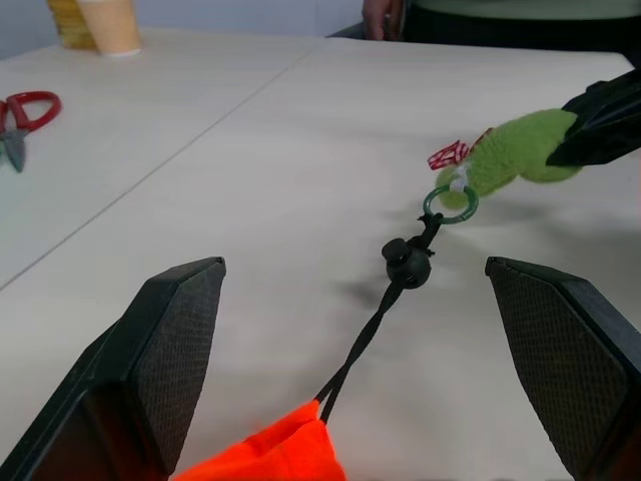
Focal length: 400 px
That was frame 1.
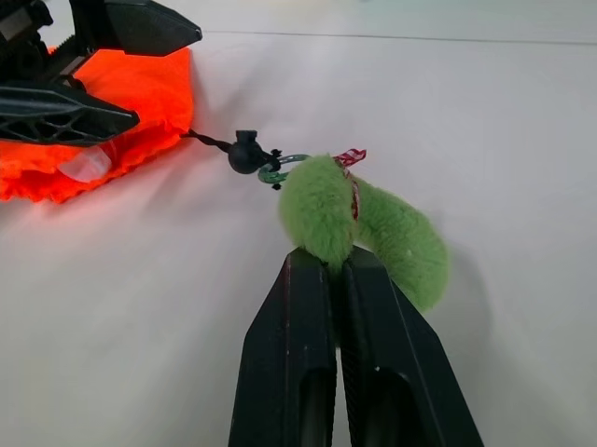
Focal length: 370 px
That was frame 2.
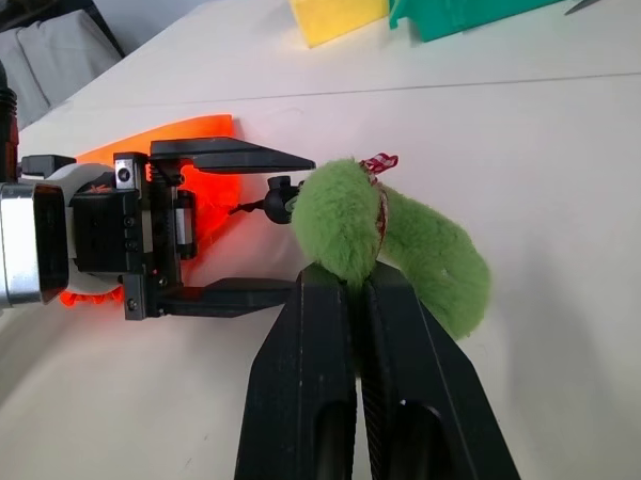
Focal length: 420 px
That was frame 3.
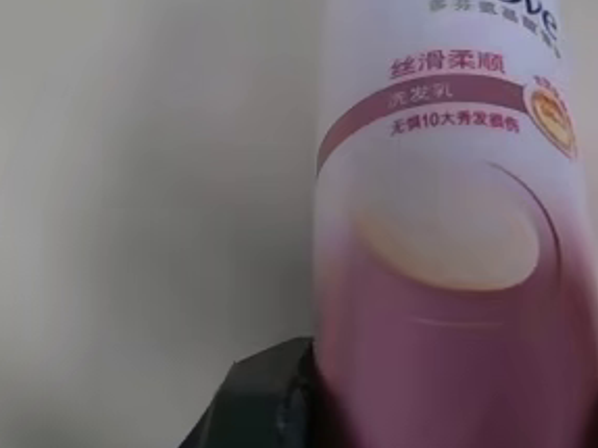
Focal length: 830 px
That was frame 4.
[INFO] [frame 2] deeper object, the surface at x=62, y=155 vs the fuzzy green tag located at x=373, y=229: The surface at x=62, y=155
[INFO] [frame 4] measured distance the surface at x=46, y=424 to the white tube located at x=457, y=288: 0.069 m
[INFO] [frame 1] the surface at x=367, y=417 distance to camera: 0.135 m
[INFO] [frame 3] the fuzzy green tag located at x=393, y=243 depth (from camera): 0.109 m
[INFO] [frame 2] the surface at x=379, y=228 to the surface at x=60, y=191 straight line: 0.215 m
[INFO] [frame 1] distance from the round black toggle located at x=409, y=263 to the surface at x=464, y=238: 0.079 m
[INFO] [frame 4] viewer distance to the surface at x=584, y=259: 0.088 m
